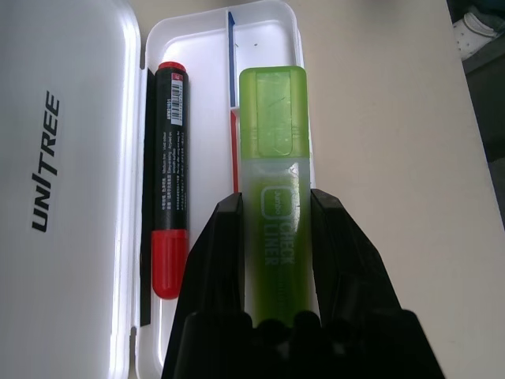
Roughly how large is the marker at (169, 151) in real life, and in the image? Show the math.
Real size ≈ 12.4 cm
Edge pixels: (169, 298), (170, 62)
Size in pixels = √((170 - 169)² + (298 - 62)²) = 236 px
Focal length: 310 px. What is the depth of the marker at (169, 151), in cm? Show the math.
Depth = focal length × real size / size in pixels = 310 × 12.4 / 236 = 16.3 cm
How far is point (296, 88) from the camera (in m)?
0.11
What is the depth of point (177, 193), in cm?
15.7
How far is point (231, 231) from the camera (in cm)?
9.5
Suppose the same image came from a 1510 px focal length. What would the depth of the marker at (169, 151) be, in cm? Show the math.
Depth = focal length × real size / size in pixels = 1510 × 12.4 / 236 = 79.3 cm
